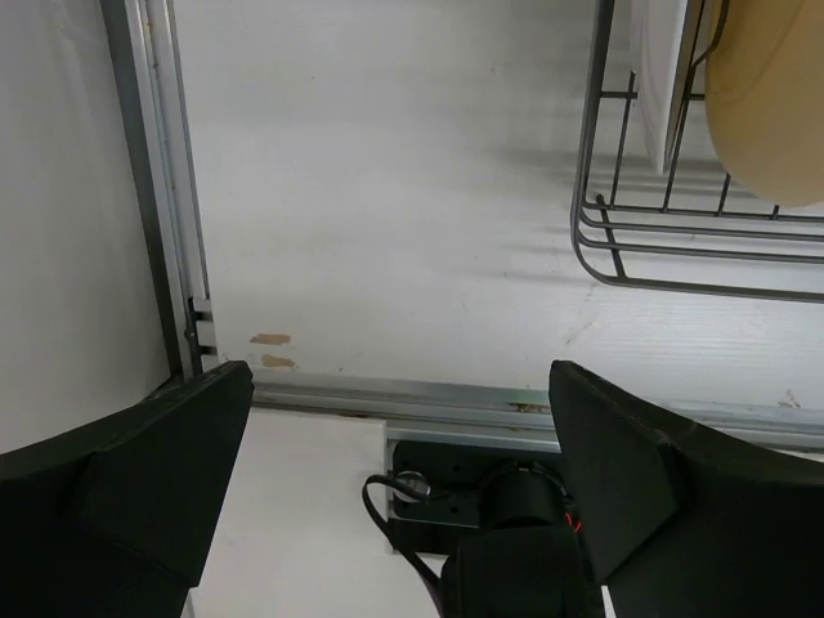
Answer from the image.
the dish rack located at (685, 231) along-axis offset from the gripper tips - 145 millimetres
the dish rack located at (685, 231) left/right of gripper - right
